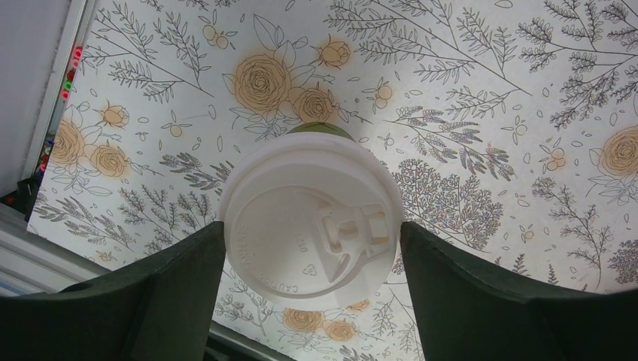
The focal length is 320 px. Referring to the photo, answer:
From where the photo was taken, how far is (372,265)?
14.7 cm

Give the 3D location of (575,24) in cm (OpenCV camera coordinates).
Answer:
(16.9, -10.6, 21.2)

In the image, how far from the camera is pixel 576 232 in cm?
27.1

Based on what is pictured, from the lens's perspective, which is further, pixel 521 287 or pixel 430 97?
pixel 430 97

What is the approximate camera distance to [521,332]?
0.204ft

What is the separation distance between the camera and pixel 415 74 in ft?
0.74

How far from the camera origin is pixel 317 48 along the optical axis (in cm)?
22.3

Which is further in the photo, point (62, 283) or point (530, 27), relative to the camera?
point (62, 283)

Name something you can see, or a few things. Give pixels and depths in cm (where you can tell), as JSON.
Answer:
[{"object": "cup", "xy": [319, 130]}, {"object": "flowered table", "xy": [466, 90], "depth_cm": 23.0}]

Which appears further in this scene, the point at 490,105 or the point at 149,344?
the point at 490,105

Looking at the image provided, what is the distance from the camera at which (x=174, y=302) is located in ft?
0.31

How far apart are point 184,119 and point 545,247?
31.7cm

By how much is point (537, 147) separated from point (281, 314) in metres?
0.27

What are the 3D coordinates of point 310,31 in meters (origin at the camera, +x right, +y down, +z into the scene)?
(-0.007, -0.104, 0.219)

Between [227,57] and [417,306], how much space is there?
199mm

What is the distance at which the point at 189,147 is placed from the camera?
253 mm

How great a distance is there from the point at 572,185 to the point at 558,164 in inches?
0.93

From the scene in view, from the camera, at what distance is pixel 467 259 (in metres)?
0.10
